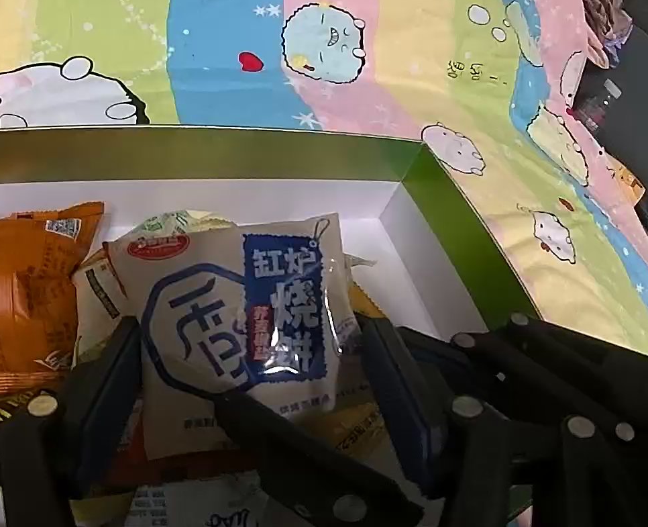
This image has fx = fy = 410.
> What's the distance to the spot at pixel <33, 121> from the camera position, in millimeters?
221 mm
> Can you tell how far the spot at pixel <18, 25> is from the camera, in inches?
8.7 in
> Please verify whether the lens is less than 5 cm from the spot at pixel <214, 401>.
no
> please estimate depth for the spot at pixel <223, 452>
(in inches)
4.3 in
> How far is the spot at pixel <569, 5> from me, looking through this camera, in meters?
0.527 m
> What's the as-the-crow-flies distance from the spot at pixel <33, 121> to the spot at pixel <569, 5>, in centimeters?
80.0 cm
